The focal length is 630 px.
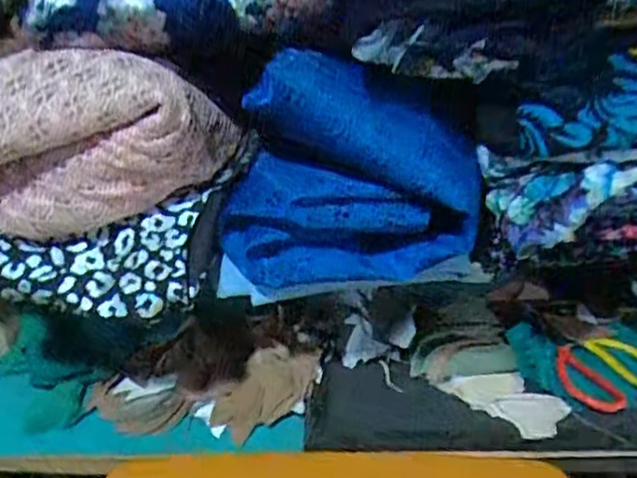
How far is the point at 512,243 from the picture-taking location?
0.609 meters

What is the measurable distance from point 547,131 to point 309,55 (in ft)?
0.760

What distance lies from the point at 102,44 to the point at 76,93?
0.193 feet

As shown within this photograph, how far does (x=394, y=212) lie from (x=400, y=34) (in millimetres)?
165

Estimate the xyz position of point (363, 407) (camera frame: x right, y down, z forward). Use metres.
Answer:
(0.058, 0.218, 0.814)

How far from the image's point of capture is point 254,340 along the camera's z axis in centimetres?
91.6

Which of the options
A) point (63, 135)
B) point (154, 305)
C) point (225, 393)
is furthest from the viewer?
point (225, 393)

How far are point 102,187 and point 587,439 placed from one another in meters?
0.622

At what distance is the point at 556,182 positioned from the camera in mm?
602

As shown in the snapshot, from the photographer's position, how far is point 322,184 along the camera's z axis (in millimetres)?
615

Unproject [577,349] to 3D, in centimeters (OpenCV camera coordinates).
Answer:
(34.0, 14.6, 84.6)

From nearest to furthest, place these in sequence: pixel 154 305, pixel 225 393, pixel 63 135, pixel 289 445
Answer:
pixel 63 135 → pixel 154 305 → pixel 289 445 → pixel 225 393

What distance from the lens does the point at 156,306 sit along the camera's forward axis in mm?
645

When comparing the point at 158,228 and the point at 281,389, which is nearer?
the point at 158,228

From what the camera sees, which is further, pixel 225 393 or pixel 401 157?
pixel 225 393

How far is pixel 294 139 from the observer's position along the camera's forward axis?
25.40 inches

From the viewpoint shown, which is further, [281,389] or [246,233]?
[281,389]

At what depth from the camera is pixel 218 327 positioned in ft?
2.968

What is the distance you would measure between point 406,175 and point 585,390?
417 millimetres

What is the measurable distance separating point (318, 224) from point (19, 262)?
0.333 meters

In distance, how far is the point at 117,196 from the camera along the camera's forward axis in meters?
0.635

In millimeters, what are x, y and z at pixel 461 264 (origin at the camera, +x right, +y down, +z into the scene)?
(144, 25, 644)

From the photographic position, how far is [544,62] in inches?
24.71
